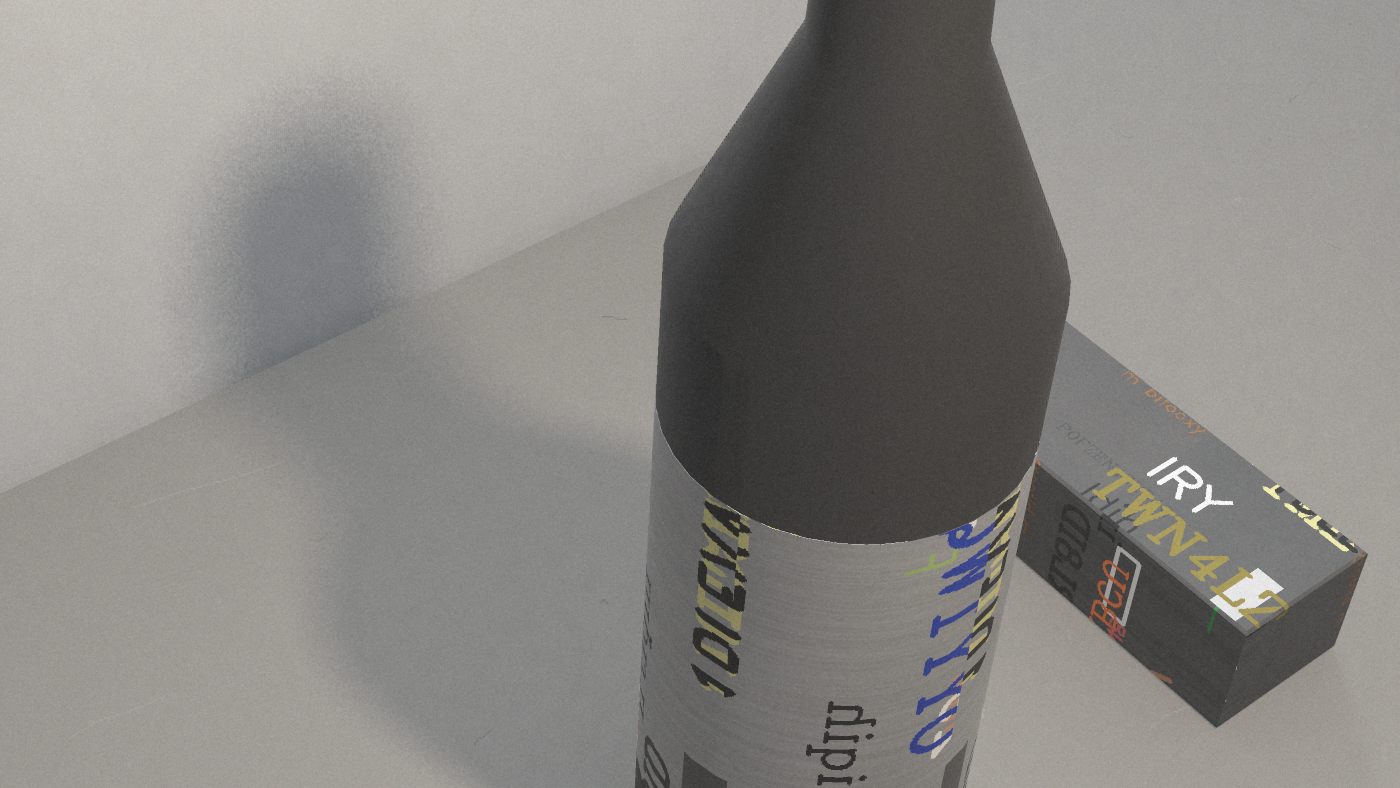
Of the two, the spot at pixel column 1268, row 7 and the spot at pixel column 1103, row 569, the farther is the spot at pixel column 1268, row 7.
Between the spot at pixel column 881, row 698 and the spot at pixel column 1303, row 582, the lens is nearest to the spot at pixel column 881, row 698.
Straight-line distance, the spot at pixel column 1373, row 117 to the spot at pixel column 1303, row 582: 26.2cm.
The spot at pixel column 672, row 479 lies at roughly 45.2cm from the camera.
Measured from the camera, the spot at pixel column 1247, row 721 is 60.0cm away.
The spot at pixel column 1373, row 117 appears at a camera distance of 79.2cm.
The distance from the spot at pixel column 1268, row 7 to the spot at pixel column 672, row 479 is 46.4cm.
